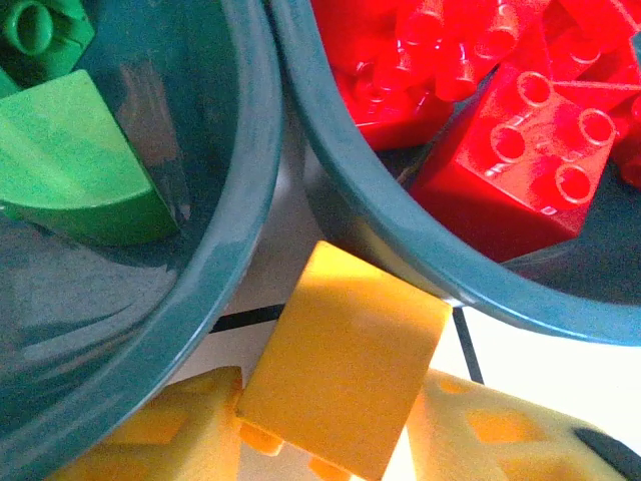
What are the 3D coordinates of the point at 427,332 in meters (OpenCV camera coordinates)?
(0.021, 0.017, 0.077)

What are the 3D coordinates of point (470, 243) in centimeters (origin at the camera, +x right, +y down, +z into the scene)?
(4.1, 0.0, 10.7)

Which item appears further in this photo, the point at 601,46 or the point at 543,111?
the point at 601,46

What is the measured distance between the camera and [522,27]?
0.264 feet

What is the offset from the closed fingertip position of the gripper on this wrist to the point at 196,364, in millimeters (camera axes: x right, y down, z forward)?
(-33, -2, 10)

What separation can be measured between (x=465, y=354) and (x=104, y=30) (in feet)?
0.473

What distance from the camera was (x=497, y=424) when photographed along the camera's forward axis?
7.1 cm

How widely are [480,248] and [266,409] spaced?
69 millimetres

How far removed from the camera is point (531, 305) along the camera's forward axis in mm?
50

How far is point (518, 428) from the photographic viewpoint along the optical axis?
2.68 inches

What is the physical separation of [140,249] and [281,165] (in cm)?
4.6

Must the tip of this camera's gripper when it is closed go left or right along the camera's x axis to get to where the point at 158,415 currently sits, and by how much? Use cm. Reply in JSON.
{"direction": "left", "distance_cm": 3.0}

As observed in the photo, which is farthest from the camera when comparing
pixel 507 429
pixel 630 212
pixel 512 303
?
pixel 630 212

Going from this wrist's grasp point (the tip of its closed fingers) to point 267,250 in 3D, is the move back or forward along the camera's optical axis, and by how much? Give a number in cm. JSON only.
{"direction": "forward", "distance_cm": 1.9}

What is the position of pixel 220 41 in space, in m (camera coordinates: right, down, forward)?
(-0.015, -0.031, 0.061)

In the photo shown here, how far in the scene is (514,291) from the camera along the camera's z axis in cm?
5.0

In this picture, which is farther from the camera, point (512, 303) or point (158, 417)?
point (158, 417)

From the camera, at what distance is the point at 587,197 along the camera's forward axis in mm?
82

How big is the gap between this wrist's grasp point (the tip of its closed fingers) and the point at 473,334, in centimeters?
5.1

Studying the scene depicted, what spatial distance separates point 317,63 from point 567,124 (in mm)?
67

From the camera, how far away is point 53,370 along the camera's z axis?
0.307 ft

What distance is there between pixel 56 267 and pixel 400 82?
0.098 m

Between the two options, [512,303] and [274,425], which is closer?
[512,303]

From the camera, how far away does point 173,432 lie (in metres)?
0.072

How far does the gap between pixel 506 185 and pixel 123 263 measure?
95 millimetres

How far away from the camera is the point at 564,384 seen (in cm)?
11.8

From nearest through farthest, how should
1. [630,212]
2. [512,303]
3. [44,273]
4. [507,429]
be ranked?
1. [512,303]
2. [507,429]
3. [44,273]
4. [630,212]
